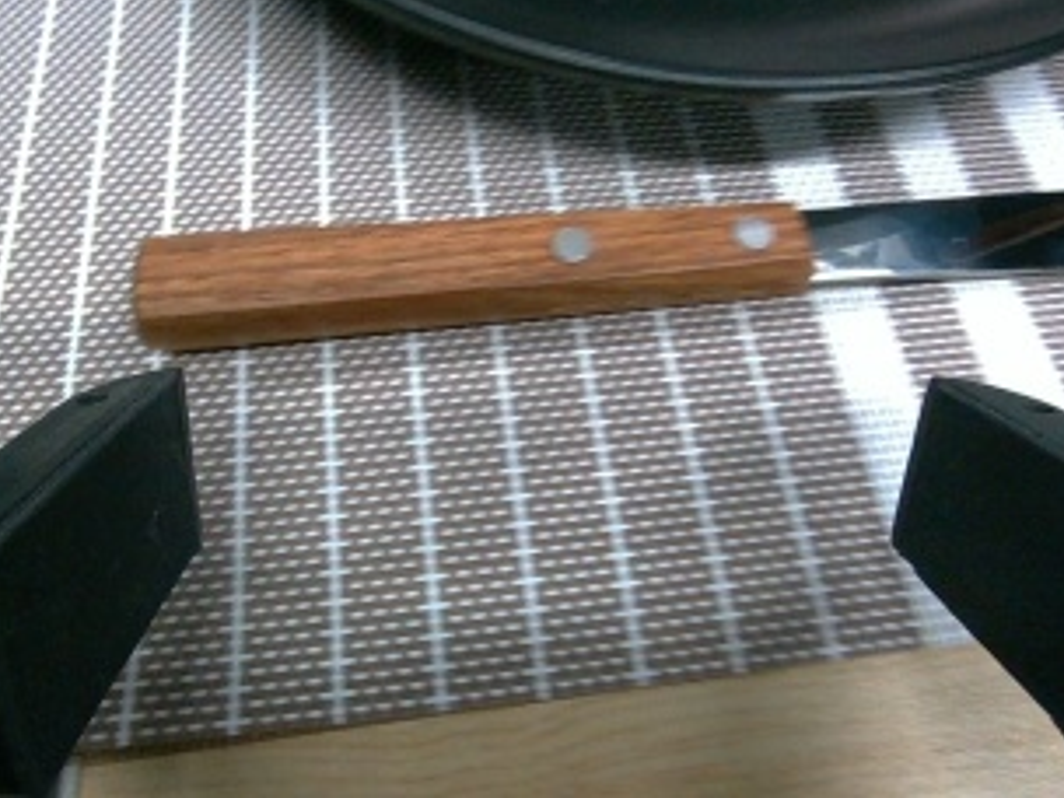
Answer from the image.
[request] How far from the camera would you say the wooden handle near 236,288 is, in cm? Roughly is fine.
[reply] 10cm, roughly.
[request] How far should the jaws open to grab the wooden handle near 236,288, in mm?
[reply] Looks like 14mm.
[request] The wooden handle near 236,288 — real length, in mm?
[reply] Roughly 96mm at its longest.
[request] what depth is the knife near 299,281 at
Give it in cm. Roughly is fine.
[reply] Roughly 11cm.
